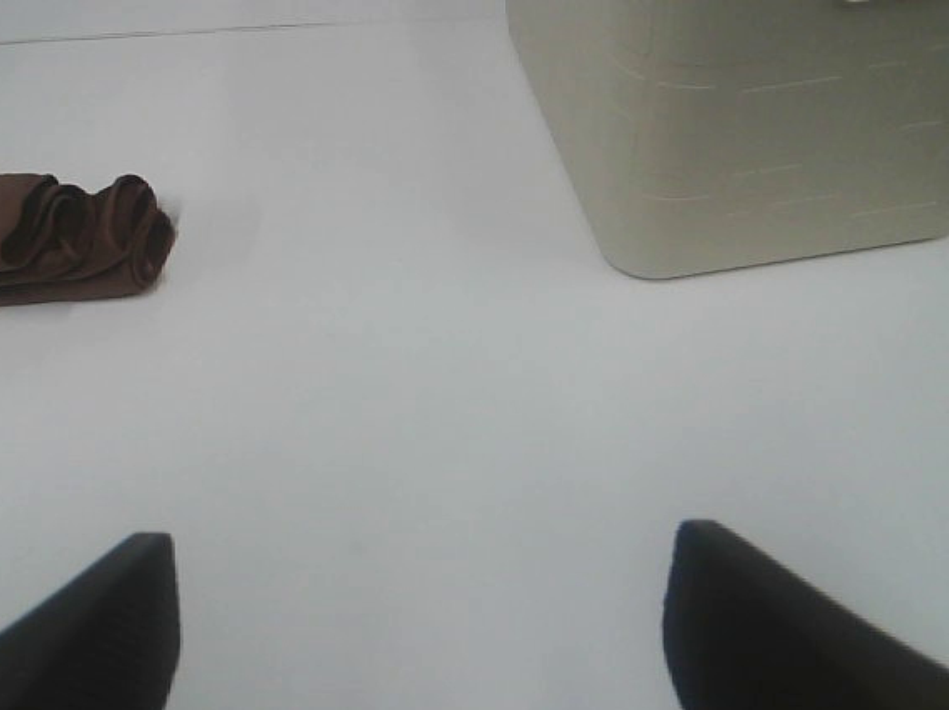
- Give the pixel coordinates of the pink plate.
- This photo doesn't show any pink plate.
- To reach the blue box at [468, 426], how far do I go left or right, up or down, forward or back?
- This image doesn't seem to have a blue box in it.
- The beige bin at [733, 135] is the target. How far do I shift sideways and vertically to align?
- Approximately 15.8 centimeters right and 3.4 centimeters up.
